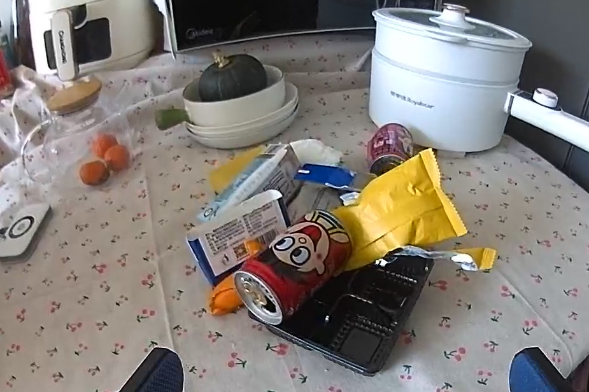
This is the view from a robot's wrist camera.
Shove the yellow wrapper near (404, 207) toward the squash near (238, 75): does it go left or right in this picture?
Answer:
Left.
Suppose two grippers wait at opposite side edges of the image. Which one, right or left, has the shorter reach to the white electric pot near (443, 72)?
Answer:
Right.
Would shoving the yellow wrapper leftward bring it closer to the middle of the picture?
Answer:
Yes.
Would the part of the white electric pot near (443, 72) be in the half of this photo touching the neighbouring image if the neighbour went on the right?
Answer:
Yes.
